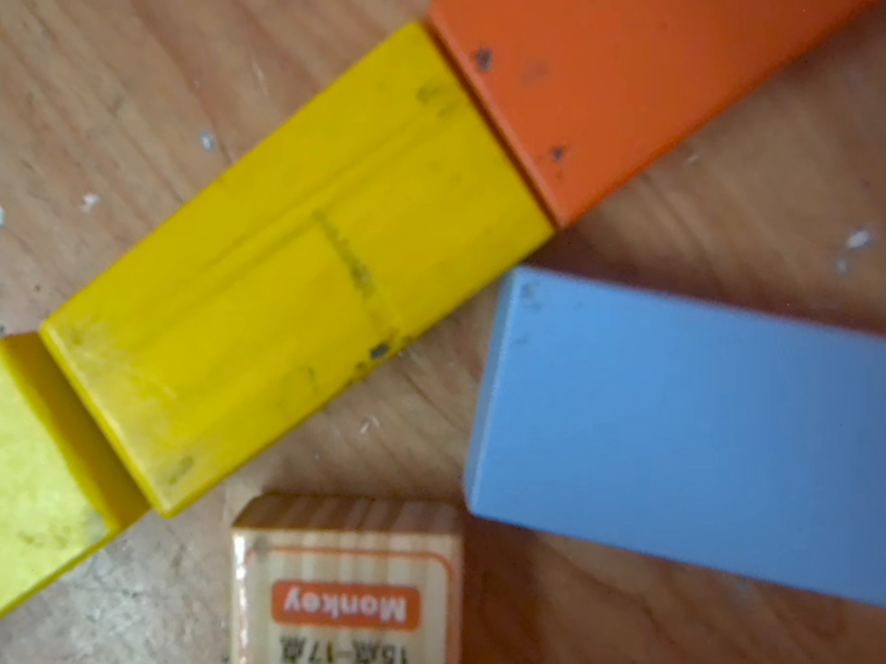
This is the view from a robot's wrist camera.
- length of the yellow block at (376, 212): 2.3 inches
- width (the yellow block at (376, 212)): 1.1 inches
